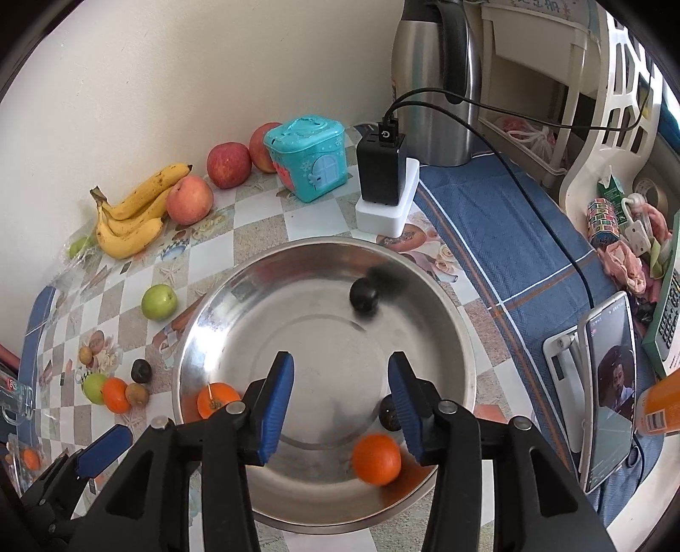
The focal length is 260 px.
Q1. Let me know the depth of point (381, 475). (in cm)
A1. 13.0 cm

Q2. Give me the direct distance from point (191, 90) to point (479, 276). (in cm)
A2. 48.3 cm

Q3. Relative to the camera, is point (296, 511) nearer than point (435, 161)?
A3. yes

Q4. Along the viewing direction, how far away is point (416, 294) in cm?
A4. 19.9 cm

Q5. Who's closer to the camera, point (479, 276) or point (191, 90)?
A5. point (479, 276)

